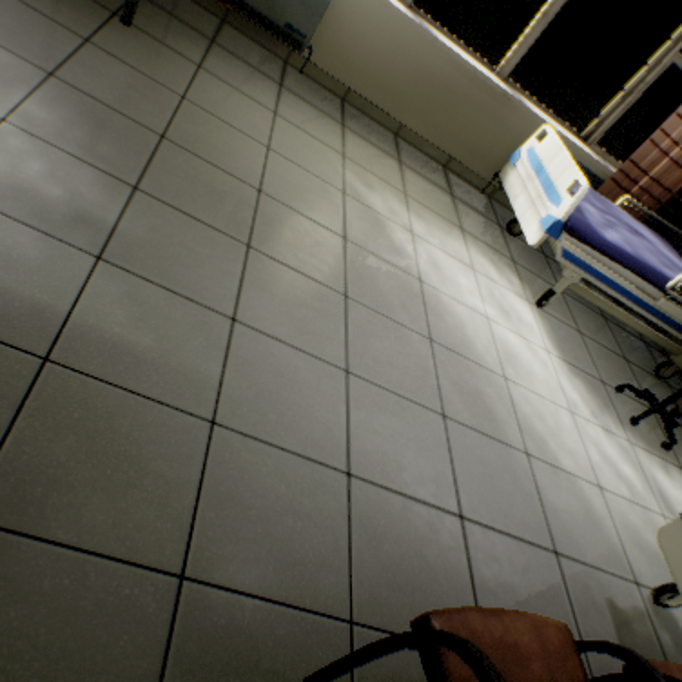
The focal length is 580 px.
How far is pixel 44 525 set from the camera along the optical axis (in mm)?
1306

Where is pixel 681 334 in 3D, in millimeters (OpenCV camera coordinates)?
(2407, -37, 4141)

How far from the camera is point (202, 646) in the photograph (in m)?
1.32

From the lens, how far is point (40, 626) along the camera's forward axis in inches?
46.0

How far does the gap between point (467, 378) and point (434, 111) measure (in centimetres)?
268

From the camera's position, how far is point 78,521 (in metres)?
1.35

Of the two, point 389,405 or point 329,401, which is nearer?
point 329,401

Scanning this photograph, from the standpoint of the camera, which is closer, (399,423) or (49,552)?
(49,552)

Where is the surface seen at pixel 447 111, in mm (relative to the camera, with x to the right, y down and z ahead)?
(828, -1784, 4652)

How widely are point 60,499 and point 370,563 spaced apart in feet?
2.99

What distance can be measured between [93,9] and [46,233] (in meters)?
1.93

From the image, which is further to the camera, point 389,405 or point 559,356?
point 559,356

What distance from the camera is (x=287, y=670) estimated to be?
4.57 feet

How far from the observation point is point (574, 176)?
3613 millimetres

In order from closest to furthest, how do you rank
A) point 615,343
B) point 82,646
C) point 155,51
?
point 82,646 → point 155,51 → point 615,343

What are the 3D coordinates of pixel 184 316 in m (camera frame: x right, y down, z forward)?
(-0.55, -0.08, 2.02)

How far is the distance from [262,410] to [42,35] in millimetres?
2119

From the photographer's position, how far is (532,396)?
122 inches

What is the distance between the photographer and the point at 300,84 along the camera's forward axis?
14.0 ft

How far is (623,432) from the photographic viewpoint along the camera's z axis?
3460mm

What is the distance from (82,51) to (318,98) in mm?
1841

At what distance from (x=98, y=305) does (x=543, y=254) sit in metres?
3.98

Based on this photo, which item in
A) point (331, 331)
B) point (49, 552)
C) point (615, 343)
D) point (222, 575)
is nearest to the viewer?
point (49, 552)
